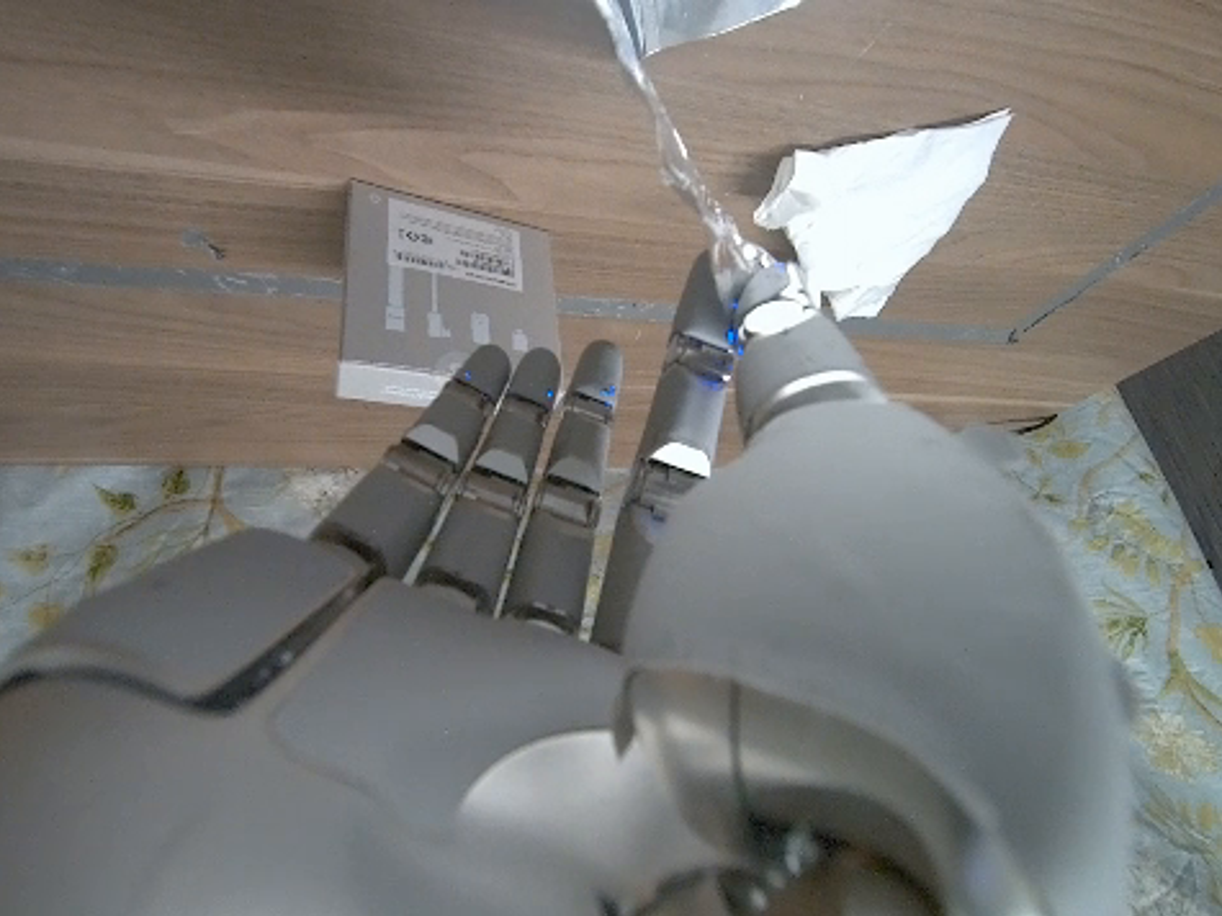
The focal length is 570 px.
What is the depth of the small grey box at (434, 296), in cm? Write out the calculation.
True size ≈ 10.5 cm
Opposite edges: (346, 291), (554, 303)
Apparent size = √((554 - 346)² + (303 - 291)²) = 208 px
Depth = focal length · true size / apparent size = 570 · 10.5 / 208 = 28.8 cm
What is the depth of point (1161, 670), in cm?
65.1
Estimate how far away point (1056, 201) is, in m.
0.35
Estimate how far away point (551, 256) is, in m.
0.35
